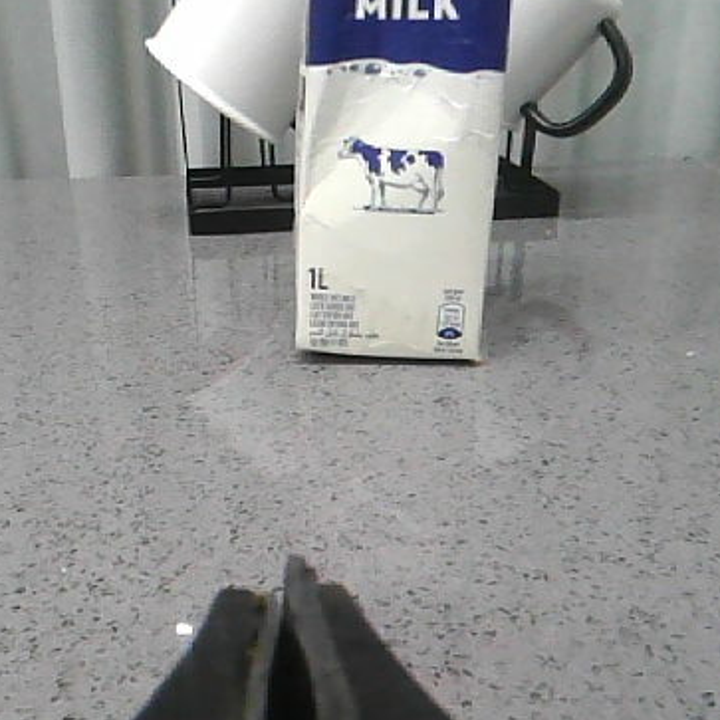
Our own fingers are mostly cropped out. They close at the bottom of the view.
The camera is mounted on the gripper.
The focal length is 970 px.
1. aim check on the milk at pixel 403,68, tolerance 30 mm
No.
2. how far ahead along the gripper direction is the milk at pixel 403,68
26.5 cm forward.
